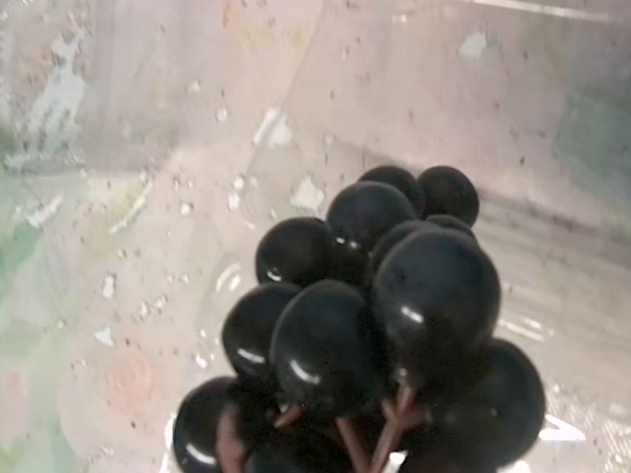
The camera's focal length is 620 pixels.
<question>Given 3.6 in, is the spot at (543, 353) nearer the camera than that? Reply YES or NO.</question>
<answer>NO</answer>
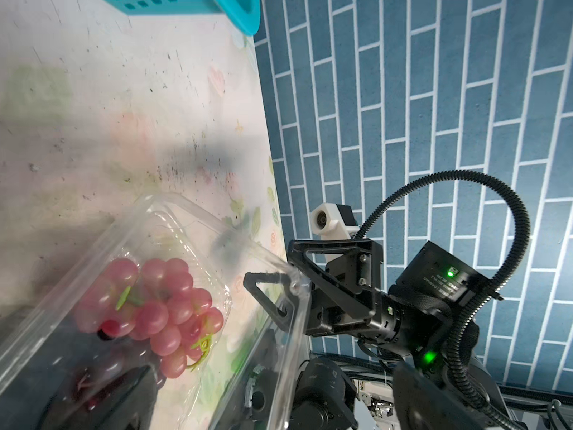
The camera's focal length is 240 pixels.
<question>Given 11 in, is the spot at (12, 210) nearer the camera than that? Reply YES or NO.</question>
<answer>YES</answer>
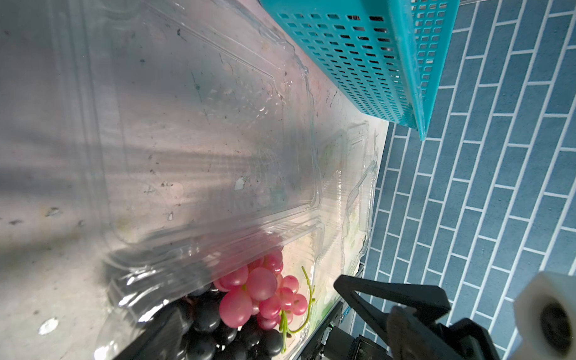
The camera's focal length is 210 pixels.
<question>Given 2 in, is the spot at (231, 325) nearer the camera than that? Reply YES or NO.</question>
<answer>NO</answer>
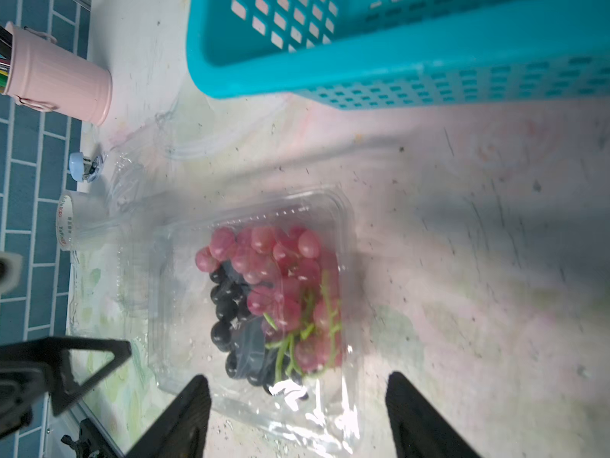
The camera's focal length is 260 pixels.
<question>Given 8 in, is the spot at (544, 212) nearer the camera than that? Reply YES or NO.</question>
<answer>YES</answer>
